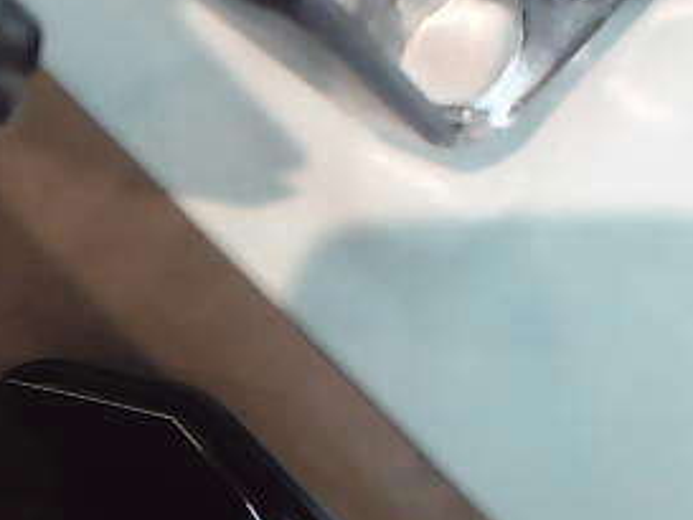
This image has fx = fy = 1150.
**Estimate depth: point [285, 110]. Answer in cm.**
About 17.9 centimeters.

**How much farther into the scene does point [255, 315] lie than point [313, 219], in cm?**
About 70.6 centimeters.

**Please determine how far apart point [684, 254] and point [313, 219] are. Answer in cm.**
About 5.4 centimeters.

